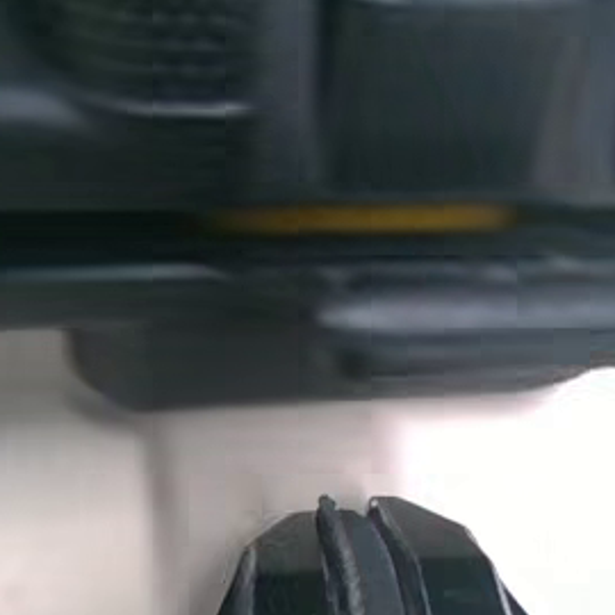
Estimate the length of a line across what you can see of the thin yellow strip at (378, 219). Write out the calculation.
Physical size ≈ 2.4 cm
Edge pixels: (215, 223), (513, 216)
Apparent size = √((513 - 215)² + (223 - 216)²) = 298 px
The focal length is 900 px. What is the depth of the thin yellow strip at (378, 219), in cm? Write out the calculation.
Depth = focal length · physical size / apparent size = 900 · 2.4 / 298 = 7.2 cm
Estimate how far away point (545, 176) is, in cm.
6.6
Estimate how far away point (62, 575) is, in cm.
9.4
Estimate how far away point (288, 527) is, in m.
0.080
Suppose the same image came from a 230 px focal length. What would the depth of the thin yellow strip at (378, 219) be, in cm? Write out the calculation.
Depth = focal length · physical size / apparent size = 230 · 2.4 / 298 = 1.9 cm
